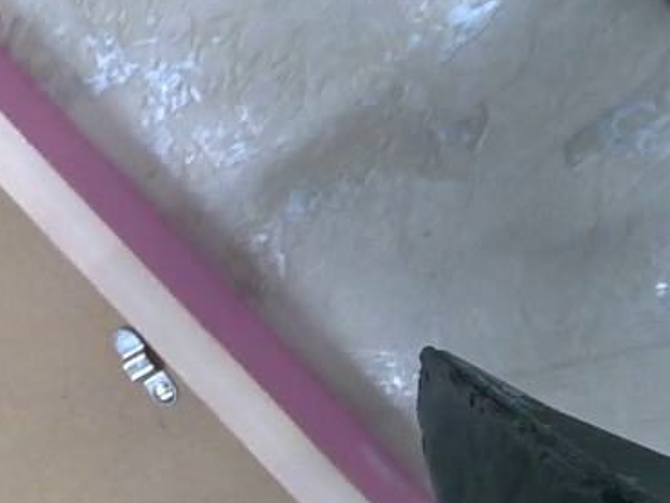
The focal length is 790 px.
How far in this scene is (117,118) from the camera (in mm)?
190

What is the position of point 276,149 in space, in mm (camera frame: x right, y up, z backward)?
(-15, 24, -183)

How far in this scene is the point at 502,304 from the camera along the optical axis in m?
0.183

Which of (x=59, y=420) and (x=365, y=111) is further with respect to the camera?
(x=59, y=420)

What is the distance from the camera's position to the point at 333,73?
0.572ft

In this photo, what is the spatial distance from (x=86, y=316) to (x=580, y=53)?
0.459ft

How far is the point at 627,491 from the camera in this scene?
85 mm

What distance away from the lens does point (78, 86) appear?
0.190 metres

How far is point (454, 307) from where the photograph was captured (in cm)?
18.6

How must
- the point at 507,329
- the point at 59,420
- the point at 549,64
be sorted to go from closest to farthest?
1. the point at 549,64
2. the point at 507,329
3. the point at 59,420

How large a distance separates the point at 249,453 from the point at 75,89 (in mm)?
107

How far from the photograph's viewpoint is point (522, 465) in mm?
105

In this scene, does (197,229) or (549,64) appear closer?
(549,64)

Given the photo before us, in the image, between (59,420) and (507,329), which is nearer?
(507,329)

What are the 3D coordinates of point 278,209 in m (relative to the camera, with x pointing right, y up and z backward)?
(-0.014, 0.010, -0.188)

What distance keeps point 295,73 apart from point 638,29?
0.226 feet

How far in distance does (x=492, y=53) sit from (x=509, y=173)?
0.083ft

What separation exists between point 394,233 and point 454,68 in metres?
0.039

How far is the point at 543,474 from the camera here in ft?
0.324

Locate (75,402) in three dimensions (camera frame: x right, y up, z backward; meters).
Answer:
(-0.078, -0.045, -0.224)

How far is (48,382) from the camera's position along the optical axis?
0.225 m

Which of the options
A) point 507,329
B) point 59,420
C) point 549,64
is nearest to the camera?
point 549,64

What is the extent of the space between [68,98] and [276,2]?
0.061m
